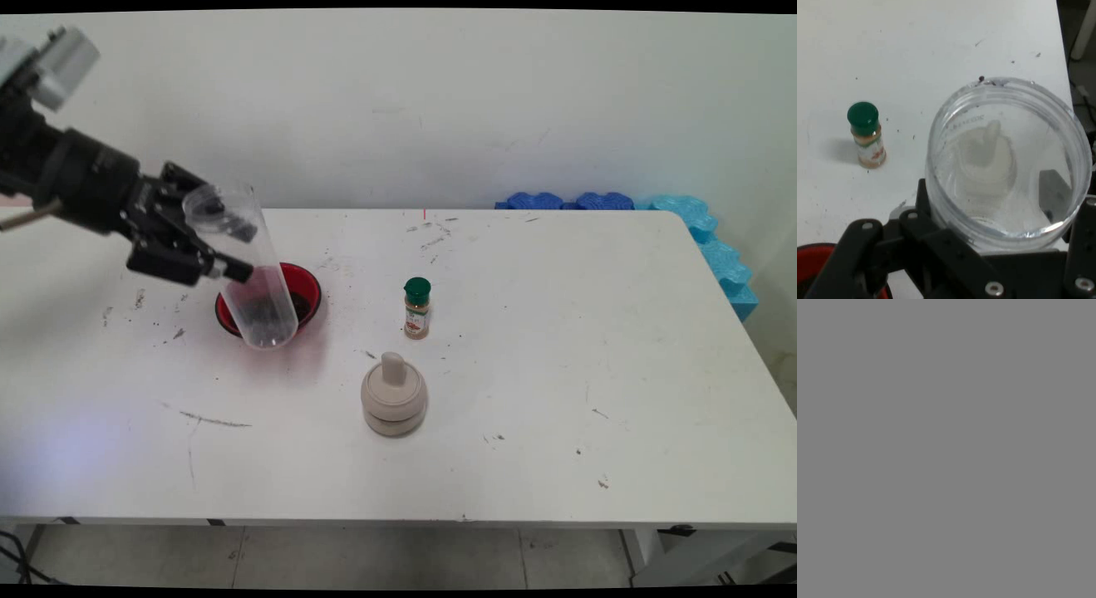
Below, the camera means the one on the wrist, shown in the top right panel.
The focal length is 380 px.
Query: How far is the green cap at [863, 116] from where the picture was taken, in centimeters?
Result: 42.8 centimeters
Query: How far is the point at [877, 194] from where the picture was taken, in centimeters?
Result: 48.5 centimeters
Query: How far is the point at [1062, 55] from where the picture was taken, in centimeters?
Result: 64.1 centimeters
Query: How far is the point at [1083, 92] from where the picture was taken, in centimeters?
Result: 132.4 centimeters
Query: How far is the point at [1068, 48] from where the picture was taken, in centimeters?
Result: 144.5 centimeters
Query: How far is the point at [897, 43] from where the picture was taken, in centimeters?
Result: 64.3 centimeters
